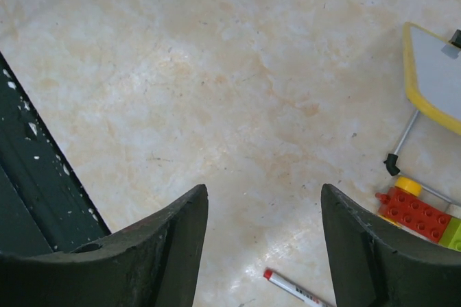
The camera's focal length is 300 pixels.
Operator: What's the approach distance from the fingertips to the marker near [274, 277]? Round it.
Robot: 1 inch
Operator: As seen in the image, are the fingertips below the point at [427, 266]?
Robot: no
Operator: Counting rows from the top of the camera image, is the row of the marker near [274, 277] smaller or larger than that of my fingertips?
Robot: larger
